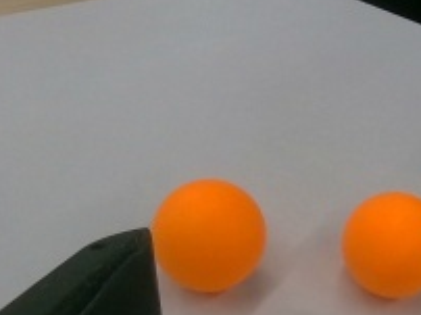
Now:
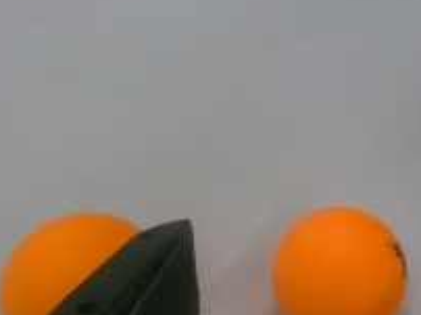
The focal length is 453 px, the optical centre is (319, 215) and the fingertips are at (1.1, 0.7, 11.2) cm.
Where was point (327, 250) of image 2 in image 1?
[389, 219]
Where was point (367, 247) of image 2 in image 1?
[418, 221]
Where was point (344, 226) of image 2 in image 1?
[401, 205]
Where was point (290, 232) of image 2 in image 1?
[359, 209]
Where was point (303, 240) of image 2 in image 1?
[370, 213]
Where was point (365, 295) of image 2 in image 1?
[415, 259]
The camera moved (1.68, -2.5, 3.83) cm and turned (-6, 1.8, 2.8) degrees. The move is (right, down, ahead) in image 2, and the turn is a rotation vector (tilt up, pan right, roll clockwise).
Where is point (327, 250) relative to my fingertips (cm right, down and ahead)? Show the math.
In image 1: (389, 219)
Lens distortion: small
With the camera's turn undone = (389, 219) rotated by (6, -1.8, -2.8) degrees = (374, 168)
Disparity in y = 168 - 250 = -82 px
Pixels from centre = 168 - 215 = -47 px
Depth = (focal length * move down - pixels from centre * move ahead) / disparity = (453 * (-2.5) - (-47) * 3.83) / (-82) = (-1132.5 - (-180.01)) / (-82) = -952.49 / (-82) = 11.6 cm
Right of the camera = (x - centre x) * depth / focal length = (327 - 319) * 11.6 / 453 = 0.2 cm
Down from the camera = (y - centre y) * depth / focal length = (250 - 215) * 11.6 / 453 = 0.9 cm
From the fingertips = (right, down, depth) - fingertips = (0.2, 0.9, 11.6) - (1.1, 0.7, 11.2) = (-0.9, 0.2, 0.4) cm
Is that point where the fingertips would close? yes
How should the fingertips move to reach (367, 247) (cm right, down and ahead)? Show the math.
In image 1: (418, 221)
Lens distortion: small
With the camera's turn undone = (418, 221) rotated by (6, -1.8, -2.8) degrees = (403, 169)
Disparity in y = 169 - 247 = -78 px
Pixels from centre = 169 - 215 = -46 px
Depth = (focal length * move down - pixels from centre * move ahead) / disparity = (453 * (-2.5) - (-46) * 3.83) / (-78) = (-1132.5 - (-176.18)) / (-78) = -956.32 / (-78) = 12.3 cm
Right of the camera = (x - centre x) * depth / focal length = (367 - 319) * 12.3 / 453 = 1.3 cm
Down from the camera = (y - centre y) * depth / focal length = (247 - 215) * 12.3 / 453 = 0.9 cm
From the fingertips = (right, down, depth) - fingertips = (1.3, 0.9, 12.3) - (1.1, 0.7, 11.2) = (0.2, 0.2, 1.1) cm
Is that point where the fingertips would close? maybe
